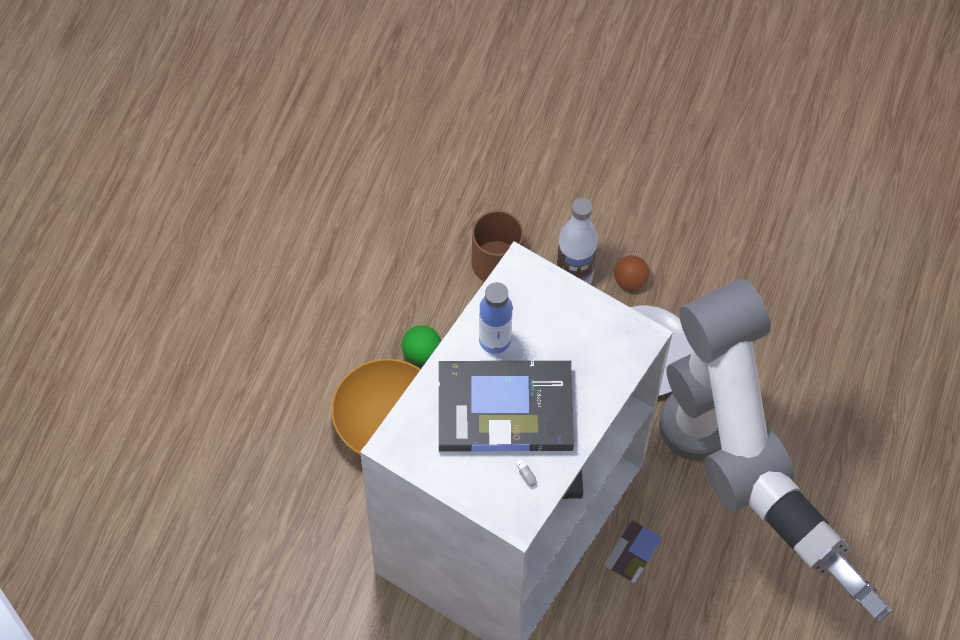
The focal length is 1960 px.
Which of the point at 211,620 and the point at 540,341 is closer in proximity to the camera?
the point at 540,341

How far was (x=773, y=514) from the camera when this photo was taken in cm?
271.6

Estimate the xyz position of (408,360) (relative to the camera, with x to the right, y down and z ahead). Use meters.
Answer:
(-0.113, 0.064, 3.089)

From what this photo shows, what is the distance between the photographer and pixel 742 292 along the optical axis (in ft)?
8.86

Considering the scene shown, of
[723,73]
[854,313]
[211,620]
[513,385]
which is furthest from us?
[723,73]

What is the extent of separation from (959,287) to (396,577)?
3.400 feet

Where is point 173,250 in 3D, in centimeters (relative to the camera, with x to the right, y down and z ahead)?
(-50.0, -11.3, 319.7)

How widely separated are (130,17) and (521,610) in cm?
133.4

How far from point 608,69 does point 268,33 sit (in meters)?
0.59

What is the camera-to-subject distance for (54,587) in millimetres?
2941

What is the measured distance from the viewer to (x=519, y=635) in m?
2.81

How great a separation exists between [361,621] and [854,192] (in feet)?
3.57

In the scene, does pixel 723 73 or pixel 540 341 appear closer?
pixel 540 341

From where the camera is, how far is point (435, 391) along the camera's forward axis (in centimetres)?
257.3

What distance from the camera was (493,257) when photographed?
309.1 cm

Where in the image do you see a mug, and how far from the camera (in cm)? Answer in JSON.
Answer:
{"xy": [493, 240], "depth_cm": 320.2}

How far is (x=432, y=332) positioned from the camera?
10.082ft

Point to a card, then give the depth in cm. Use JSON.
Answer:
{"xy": [633, 551], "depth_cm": 297.4}

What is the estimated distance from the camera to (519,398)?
2546 mm
